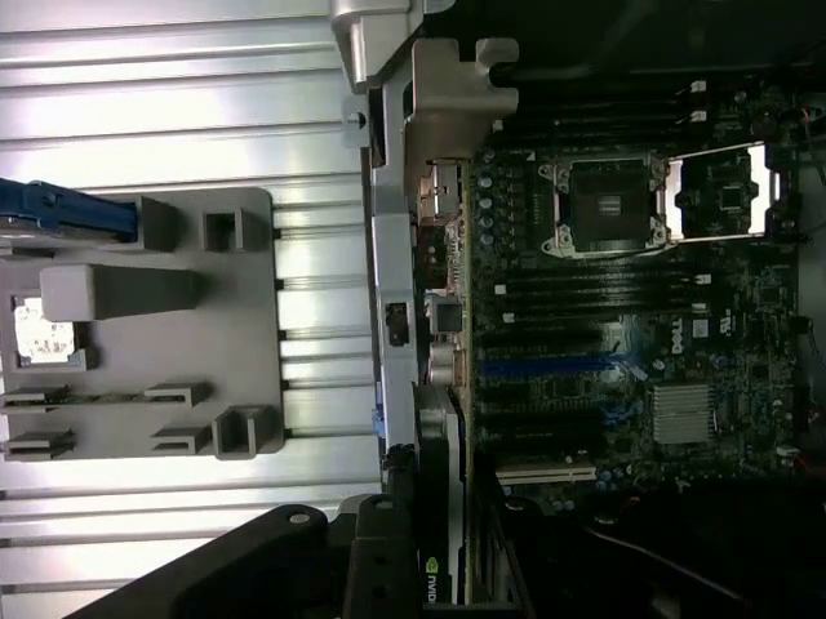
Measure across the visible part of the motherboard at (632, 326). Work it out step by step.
Actual size ~ 24.9 cm
Edges: (629, 158), (635, 487)
Apparent size = sqrt((635 - 629)**2 + (487 - 158)**2) = 329 px
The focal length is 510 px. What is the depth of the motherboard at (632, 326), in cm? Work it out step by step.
Depth = focal length * actual size / apparent size = 510 * 24.9 / 329 = 38.6 cm
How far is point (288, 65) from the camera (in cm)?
38.3
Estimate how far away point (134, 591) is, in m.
0.076
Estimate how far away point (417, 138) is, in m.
0.129
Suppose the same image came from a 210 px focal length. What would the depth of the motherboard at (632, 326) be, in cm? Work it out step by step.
Depth = focal length * actual size / apparent size = 210 * 24.9 / 329 = 15.9 cm
